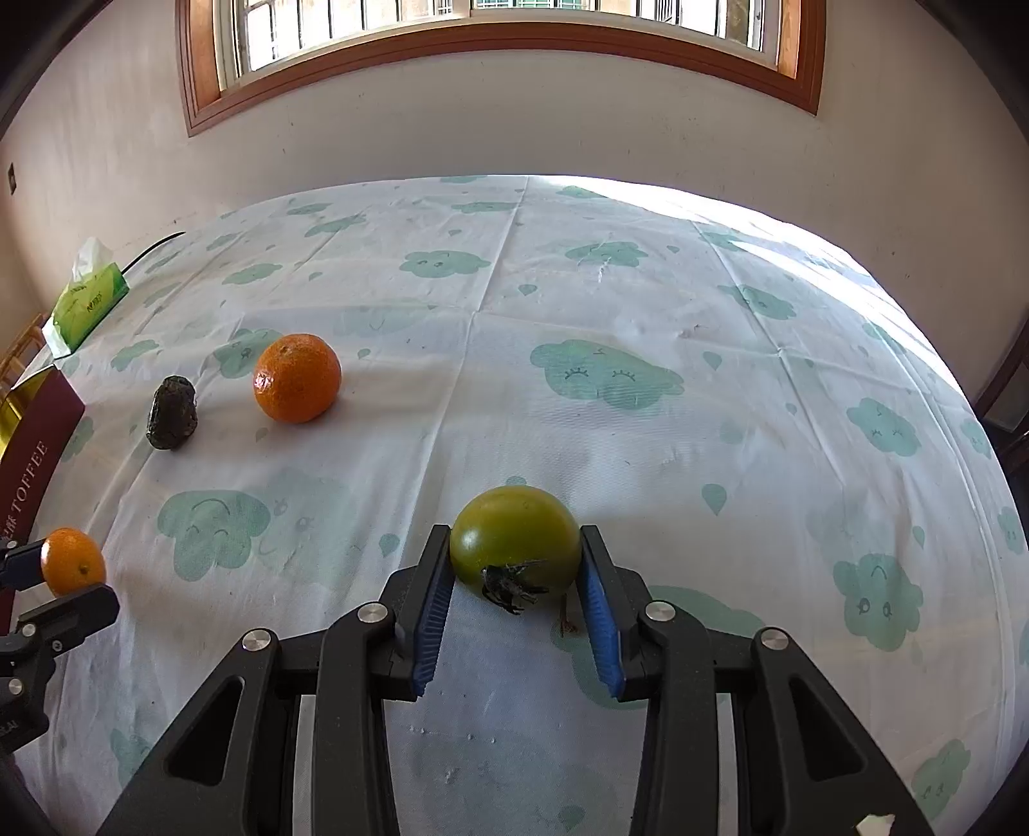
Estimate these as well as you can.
To pick up the green tomato, how wide is it across in meters? Leave out the unit.
0.035
Who is nearer to the camera, the green tomato or the dark wrinkled fruit at (x=173, y=413)?
green tomato
